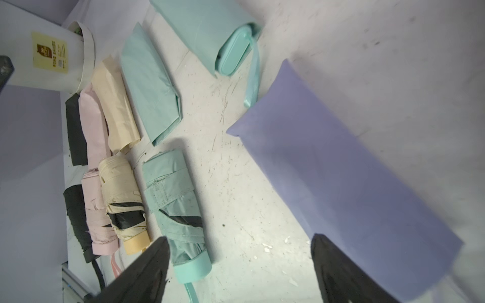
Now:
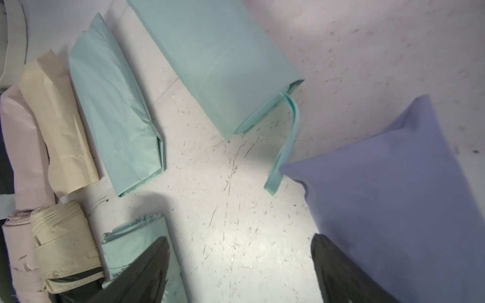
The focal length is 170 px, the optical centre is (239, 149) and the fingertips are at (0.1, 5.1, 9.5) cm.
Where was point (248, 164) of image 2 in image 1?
[234, 98]
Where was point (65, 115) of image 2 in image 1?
[119, 95]
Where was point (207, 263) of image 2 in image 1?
[211, 180]
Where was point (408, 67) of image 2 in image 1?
out of view
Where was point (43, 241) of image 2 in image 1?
[106, 179]
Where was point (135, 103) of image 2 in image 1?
[161, 73]
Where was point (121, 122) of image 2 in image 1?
[153, 89]
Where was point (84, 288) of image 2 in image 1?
[131, 213]
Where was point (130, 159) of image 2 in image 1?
[159, 114]
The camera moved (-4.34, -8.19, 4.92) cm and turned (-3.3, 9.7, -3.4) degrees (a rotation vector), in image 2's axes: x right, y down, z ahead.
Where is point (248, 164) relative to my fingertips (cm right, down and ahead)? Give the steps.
In image 1: (234, 98)
Lens distortion: small, but non-square pixels can throw off triangulation
Estimated depth ≈ 14.6 cm
Right of the camera = (x − centre x) × depth / focal length = (248 − 239) × 14.6 / 170 = 0.8 cm
Down from the camera = (y − centre y) × depth / focal length = (164 − 149) × 14.6 / 170 = 1.3 cm
From the fingertips = (right, down, depth) − fingertips = (0.8, 1.3, 14.6) − (0.1, 5.1, 9.5) = (0.7, -3.8, 5.1) cm
Between the fingers? no
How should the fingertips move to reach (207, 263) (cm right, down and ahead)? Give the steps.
In image 1: (211, 180)
Lens distortion: small
With the camera's turn undone = (211, 180) rotated by (3.3, -9.7, 3.4) degrees = (179, 168)
Shift in y = 168 − 263 = -95 px
Pixels from centre = 168 − 149 = 19 px
Depth = (focal length × move down − pixels from centre × move ahead) / shift = (170 × (-8.19) − 19 × 4.92) / (-95) = (-1392.3 − 93.48) / (-95) = -1485.78 / (-95) = 15.6 cm
Right of the camera ≈ -3.0 cm
Down from the camera ≈ 9.8 cm
From the fingertips = (right, down, depth) − fingertips = (-3.0, 9.8, 15.6) − (0.1, 5.1, 9.5) = (-3.1, 4.7, 6.1) cm
Between the fingers? no
